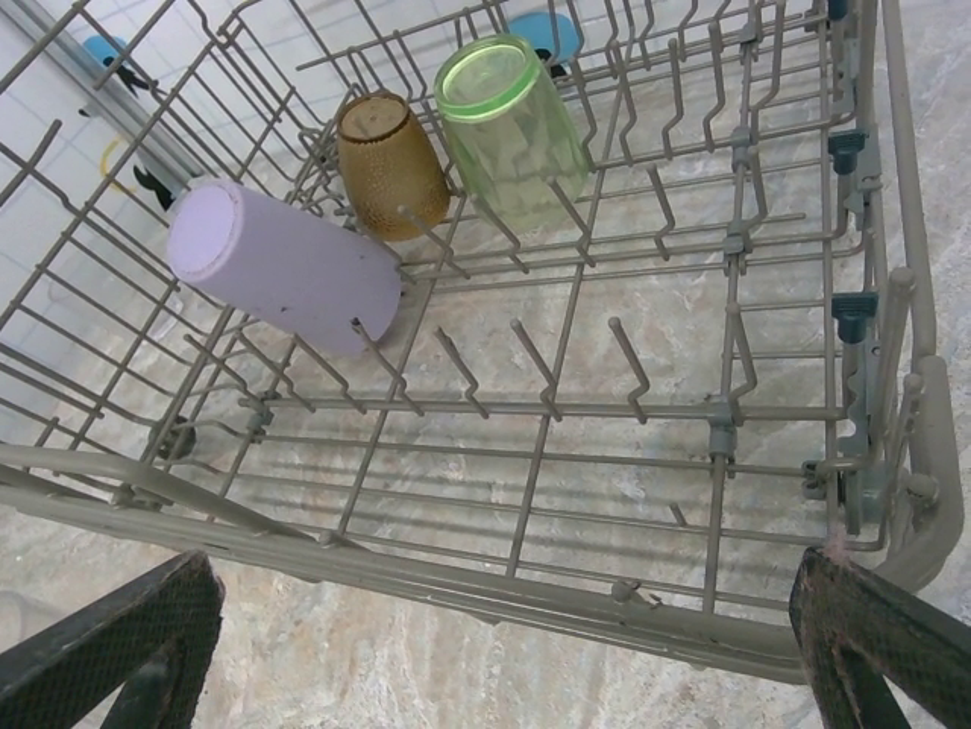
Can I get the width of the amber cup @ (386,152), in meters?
0.064 m
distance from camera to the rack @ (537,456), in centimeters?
33.6 cm
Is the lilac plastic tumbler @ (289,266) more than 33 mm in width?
yes
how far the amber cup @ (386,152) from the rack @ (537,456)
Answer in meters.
0.213 m
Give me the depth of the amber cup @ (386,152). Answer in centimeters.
37.8 cm
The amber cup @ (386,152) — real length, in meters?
0.097 m
